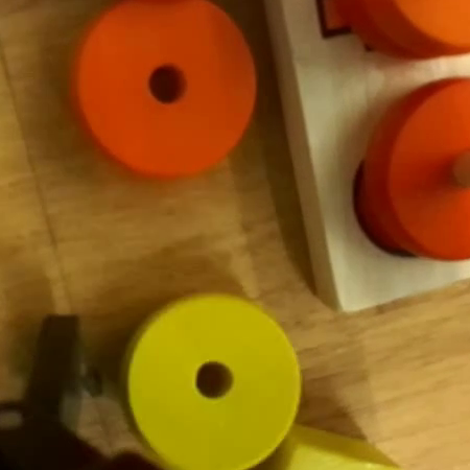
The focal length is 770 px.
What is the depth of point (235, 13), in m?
0.160
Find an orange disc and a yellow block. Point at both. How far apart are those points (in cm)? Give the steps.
Orange disc: pixel (163, 69), depth ≈ 15.2 cm
Yellow block: pixel (209, 361), depth ≈ 15.0 cm
Offset in the image plane ≈ 5.8 cm
Depth offset = 15.2 − 15.0 = 0.2 cm
Straight-line distance = √(offset in the image plane² + depth offset²) = √(5.8² + 0.2²) = 5.8 cm
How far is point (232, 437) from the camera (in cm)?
15.1
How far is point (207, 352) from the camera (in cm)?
14.9
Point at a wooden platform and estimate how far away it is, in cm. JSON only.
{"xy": [344, 83], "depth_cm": 15.4}
